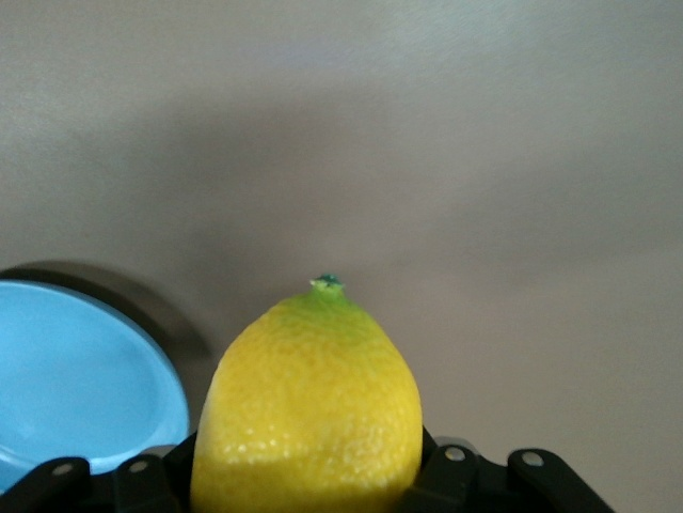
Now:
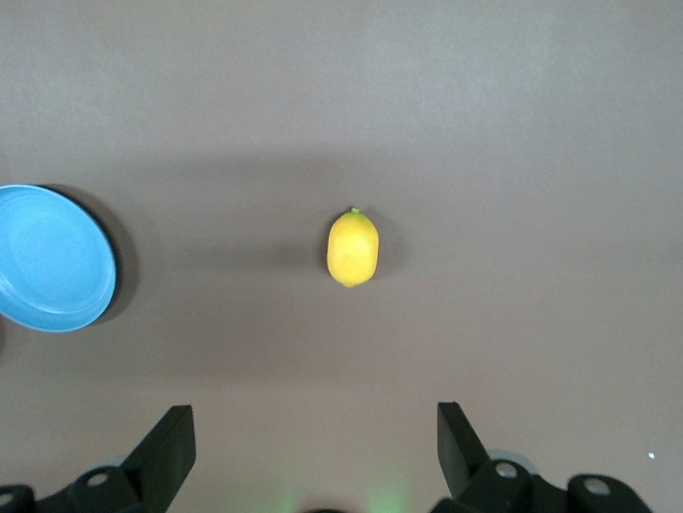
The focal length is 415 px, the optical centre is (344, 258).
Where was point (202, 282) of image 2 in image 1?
hidden
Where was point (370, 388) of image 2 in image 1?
[611, 465]
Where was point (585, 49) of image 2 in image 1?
out of view
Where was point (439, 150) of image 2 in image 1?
out of view
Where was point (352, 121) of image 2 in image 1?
[609, 15]
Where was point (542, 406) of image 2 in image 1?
out of view
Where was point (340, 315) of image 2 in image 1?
[568, 375]
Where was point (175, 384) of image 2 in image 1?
out of view
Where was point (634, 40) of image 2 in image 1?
out of view
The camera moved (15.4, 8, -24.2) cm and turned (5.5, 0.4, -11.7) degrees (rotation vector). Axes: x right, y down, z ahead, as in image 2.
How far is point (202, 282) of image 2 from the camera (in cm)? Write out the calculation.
Match in image 1: hidden, so can't triangulate
Depth ≈ 55.0 cm
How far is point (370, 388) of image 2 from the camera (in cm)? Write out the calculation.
Match in image 1: (611, 465)
Lens distortion: small
Without the rotation = (611, 465) rotated by (-5.5, -0.4, 11.7) degrees = (569, 570)
Disparity in x = 569 − 370 = 199 px
Pixels from centre = 569 − 344 = 225 px
Depth = (focal length × move right − pixels from centre × move ahead) ÷ disparity = (415 × 15.4 − 225 × (-24.2)) ÷ 199 = (6391 − (-5445)) ÷ 199 = 11836 ÷ 199 = 59.5 cm
